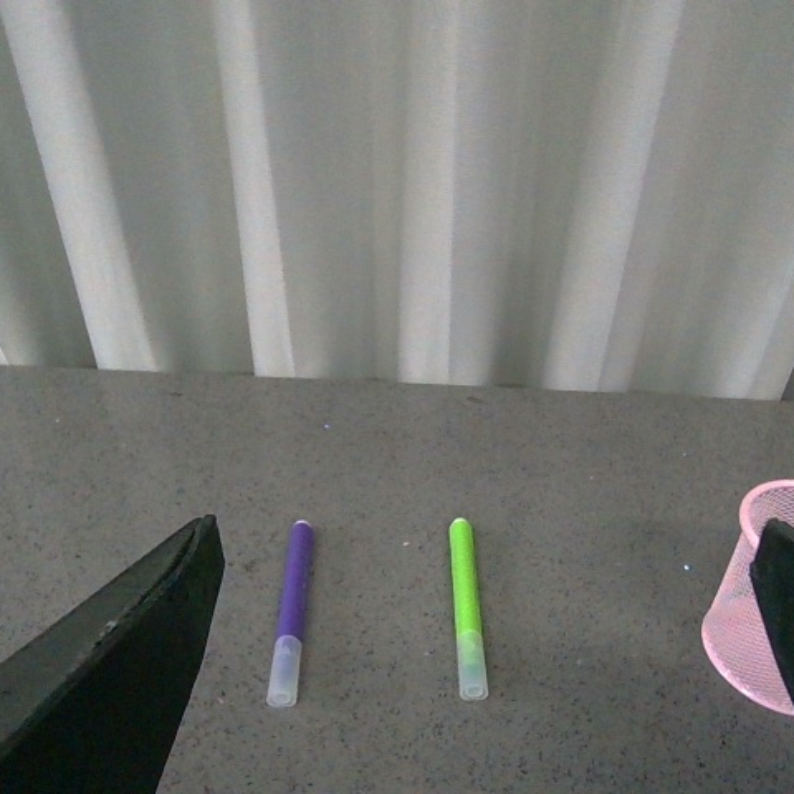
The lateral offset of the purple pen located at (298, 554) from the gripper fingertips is 9 centimeters left.
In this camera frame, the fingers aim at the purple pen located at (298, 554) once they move down.
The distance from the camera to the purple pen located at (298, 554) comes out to 44 centimeters.
